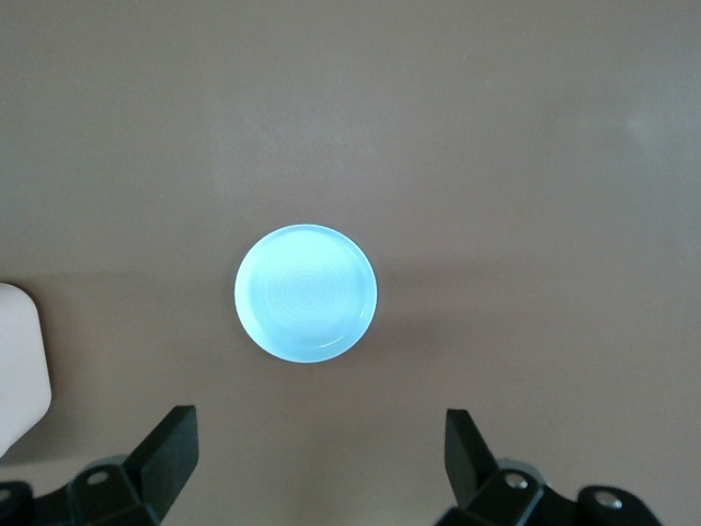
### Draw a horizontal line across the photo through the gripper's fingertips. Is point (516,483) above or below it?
below

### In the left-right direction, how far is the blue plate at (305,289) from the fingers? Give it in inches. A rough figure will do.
left 2

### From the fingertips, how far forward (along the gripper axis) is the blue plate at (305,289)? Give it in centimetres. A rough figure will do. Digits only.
41

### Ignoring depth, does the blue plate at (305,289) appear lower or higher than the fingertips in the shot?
higher

